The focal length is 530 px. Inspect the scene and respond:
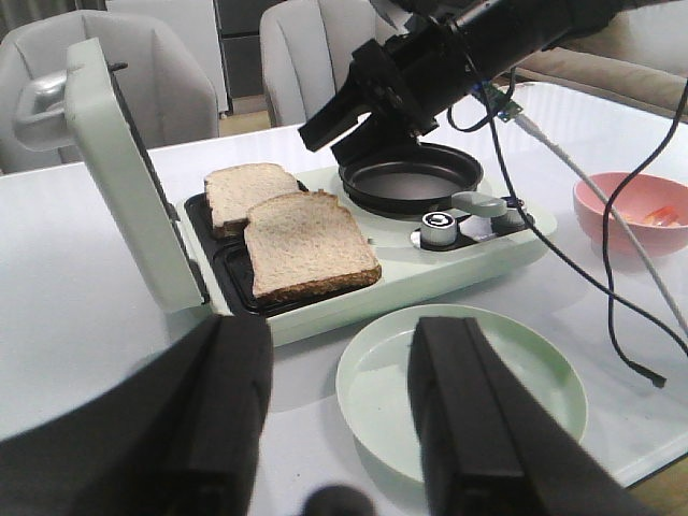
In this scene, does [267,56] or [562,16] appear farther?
[267,56]

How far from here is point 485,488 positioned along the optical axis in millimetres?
71

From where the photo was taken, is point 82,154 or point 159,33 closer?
point 82,154

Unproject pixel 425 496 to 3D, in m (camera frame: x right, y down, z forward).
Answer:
(0.052, 0.168, 0.341)

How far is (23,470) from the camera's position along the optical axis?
2.37 inches

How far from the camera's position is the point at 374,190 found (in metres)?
0.600

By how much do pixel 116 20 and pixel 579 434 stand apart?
1245 millimetres

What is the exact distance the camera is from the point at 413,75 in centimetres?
38.7

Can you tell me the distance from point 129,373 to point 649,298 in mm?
481

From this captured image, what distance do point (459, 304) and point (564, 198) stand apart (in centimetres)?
27.8

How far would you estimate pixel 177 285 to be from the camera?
1.169ft

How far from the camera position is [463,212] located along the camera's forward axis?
1.772ft

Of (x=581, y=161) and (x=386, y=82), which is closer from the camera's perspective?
(x=386, y=82)

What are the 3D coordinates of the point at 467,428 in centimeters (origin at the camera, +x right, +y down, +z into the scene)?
(1.8, 2.9, 8.0)

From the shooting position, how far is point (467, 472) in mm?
72

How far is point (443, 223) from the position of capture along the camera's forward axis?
1.621 ft

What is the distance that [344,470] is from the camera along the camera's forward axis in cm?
36.1

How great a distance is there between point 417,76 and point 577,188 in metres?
0.291

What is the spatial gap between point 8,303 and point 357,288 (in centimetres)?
36.5

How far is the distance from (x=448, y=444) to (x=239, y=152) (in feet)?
2.712

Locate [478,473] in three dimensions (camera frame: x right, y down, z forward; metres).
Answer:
(0.018, 0.032, 0.071)

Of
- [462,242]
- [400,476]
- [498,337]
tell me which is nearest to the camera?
[400,476]

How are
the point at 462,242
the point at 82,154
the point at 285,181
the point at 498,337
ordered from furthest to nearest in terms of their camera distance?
the point at 285,181
the point at 462,242
the point at 498,337
the point at 82,154
